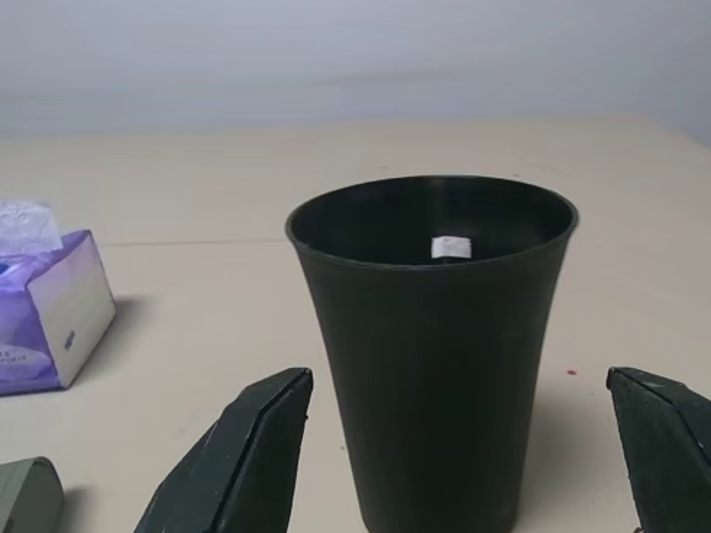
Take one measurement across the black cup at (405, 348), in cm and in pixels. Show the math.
Real size ≈ 13.0 cm
Edge pixels: (368, 530), (441, 175)
Size in the image = √((441 − 368)² + (530 − 175)²) = 362 px
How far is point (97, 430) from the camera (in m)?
0.273
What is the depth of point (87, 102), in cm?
108.6
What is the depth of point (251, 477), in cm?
9.2
